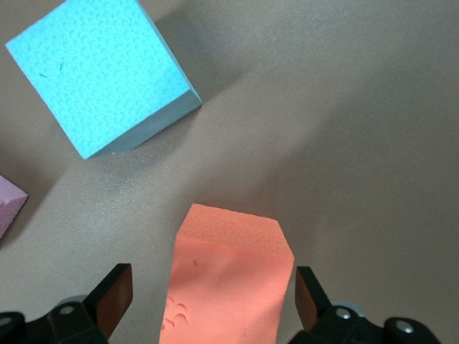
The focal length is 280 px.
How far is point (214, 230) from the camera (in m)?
0.149
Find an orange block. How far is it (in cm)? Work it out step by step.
Location: (233, 261)
Edge pixels: (171, 272), (285, 291)
Span in pixels = √((285 - 171)² + (291 - 272)²) = 116 px
Actual span ≈ 5.7 cm
Distance from the camera = focal length × actual span / span in pixels = 280 × 5.7 / 116 = 13.8 cm
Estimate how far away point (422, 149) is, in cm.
18.5
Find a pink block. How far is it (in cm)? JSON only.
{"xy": [13, 197], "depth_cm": 18.0}
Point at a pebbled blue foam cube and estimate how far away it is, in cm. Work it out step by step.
Location: (96, 59)
Edge pixels: (49, 108), (160, 35)
Span in pixels = √((160 - 49)² + (108 - 35)²) = 133 px
Actual span ≈ 5.9 cm
Distance from the camera = focal length × actual span / span in pixels = 280 × 5.9 / 133 = 12.4 cm
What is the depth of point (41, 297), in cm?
20.5
